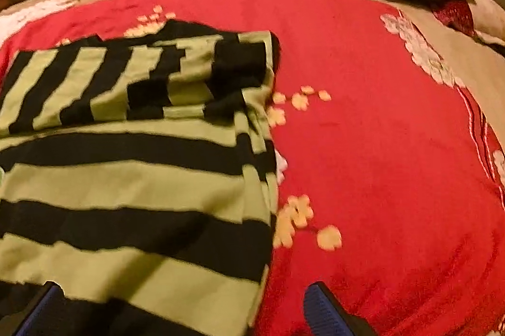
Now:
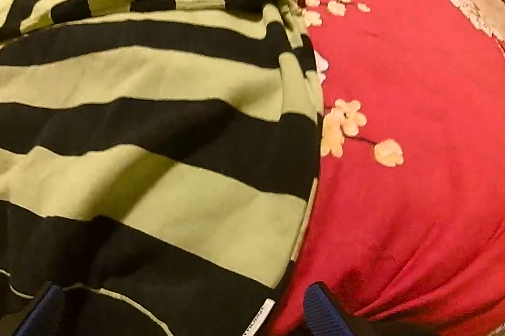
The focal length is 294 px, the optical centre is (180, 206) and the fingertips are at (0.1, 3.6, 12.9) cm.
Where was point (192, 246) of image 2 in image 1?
[179, 318]
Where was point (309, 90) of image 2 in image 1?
[265, 195]
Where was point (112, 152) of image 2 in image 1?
[119, 252]
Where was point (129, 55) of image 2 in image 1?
[128, 167]
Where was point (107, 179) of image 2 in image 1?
[117, 273]
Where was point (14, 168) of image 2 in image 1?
[41, 257]
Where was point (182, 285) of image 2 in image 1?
out of view
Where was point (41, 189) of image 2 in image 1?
[66, 277]
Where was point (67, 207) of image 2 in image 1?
[88, 292]
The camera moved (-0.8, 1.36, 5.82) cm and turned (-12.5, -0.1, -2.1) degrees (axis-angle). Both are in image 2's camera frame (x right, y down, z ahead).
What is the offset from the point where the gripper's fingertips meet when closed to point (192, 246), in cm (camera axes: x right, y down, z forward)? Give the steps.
In image 1: (179, 318)
Lens distortion: small
Corrected for the turn = (179, 318) rotated by (12.5, 0.1, 2.1) degrees = (177, 249)
Shift in x = 177 - 192 = -15 px
Pixels from centre = 177 - 180 = -3 px
Depth = (focal length · move right - pixels from centre · move ahead) / shift = (294 · (-0.8) - (-3) · 5.82) / (-15) = (-235.2 - (-17.46)) / (-15) = -217.74 / (-15) = 14.5 cm
Right of the camera = (x - centre x) · depth / focal length = (192 - 180) · 14.5 / 294 = 0.6 cm
Down from the camera = (y - centre y) · depth / focal length = (246 - 206) · 14.5 / 294 = 2.0 cm
From the fingertips = (right, down, depth) - fingertips = (0.6, 2.0, 14.5) - (0.1, 3.6, 12.9) = (0.5, -1.6, 1.6) cm
Between the fingers? no
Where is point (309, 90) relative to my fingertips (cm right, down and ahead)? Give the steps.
In image 1: (265, 195)
Lens distortion: too large to triangulate
Depth ≈ 14.1 cm
Right of the camera ≈ 7.0 cm
Down from the camera ≈ -6.3 cm
From the fingertips = (right, down, depth) - fingertips = (7.0, -6.3, 14.1) - (0.1, 3.6, 12.9) = (6.9, -9.9, 1.2) cm
Between the fingers? no
